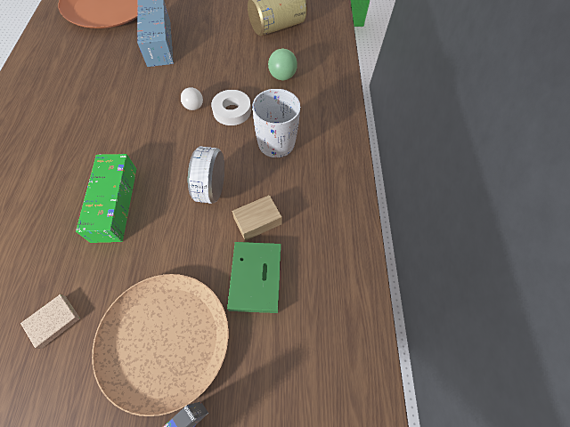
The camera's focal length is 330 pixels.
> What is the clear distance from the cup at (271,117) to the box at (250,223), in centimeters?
8.9
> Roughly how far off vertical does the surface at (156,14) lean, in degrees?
90
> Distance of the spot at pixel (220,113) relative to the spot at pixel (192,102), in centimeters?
5.3
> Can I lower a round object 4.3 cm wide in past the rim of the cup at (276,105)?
yes
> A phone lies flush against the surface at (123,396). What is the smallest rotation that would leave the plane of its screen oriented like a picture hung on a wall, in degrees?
54
